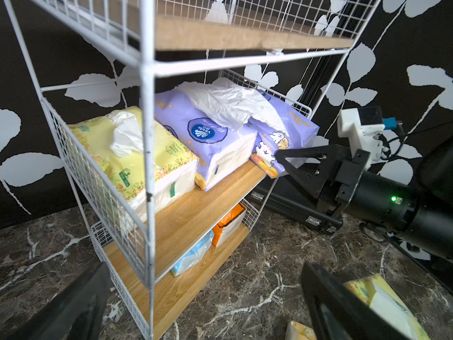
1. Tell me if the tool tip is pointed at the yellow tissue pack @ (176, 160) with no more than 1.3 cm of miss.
No
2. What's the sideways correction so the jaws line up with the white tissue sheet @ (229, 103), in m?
Right: 0.025 m
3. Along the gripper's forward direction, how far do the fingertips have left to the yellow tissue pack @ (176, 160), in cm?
11.4 cm
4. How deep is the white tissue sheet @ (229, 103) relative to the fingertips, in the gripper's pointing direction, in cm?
16.9 cm
